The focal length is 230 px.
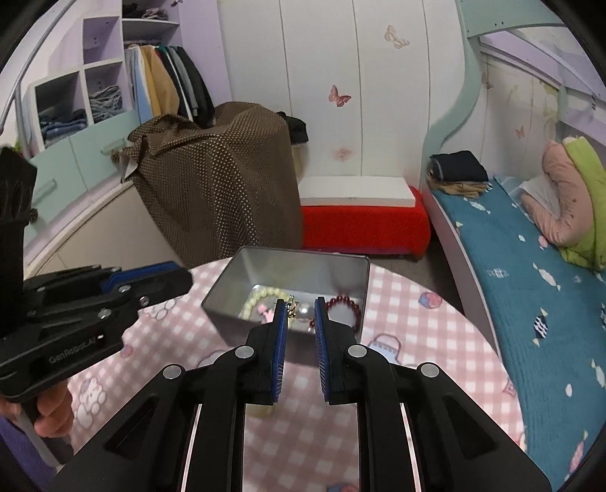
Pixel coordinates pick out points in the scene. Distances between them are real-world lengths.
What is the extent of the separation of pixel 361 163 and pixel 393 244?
530mm

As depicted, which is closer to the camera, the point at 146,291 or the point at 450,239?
the point at 146,291

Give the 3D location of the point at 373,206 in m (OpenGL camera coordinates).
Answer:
(0.381, 0.232, -1.141)

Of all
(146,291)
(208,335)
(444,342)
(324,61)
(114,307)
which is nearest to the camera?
(114,307)

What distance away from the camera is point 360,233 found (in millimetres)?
1217

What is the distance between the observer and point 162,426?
0.139 feet

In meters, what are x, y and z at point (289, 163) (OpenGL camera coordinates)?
(-0.042, 0.404, -1.017)

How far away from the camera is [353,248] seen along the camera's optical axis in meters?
1.291

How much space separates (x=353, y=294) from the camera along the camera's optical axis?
0.264m

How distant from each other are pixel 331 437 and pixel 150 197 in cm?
100.2

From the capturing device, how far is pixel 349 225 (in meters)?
1.203

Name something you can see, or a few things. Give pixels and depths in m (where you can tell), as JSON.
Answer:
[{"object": "dark red bead bracelet", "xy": [346, 302]}, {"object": "pale bead bracelet", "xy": [261, 295]}, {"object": "pale green stone", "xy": [257, 410], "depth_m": 0.177}, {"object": "red bench", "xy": [363, 223], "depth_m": 1.176}, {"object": "pearl earring", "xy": [304, 312], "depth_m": 0.264}, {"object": "open grey metal tin", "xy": [223, 282], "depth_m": 0.235}]

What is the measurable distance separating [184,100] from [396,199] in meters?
1.221

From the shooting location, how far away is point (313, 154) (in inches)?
53.33

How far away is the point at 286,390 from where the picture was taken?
19.6 centimetres

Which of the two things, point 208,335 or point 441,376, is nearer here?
point 441,376

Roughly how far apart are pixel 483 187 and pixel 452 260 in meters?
0.538

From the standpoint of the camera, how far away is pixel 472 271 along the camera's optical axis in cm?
65.7
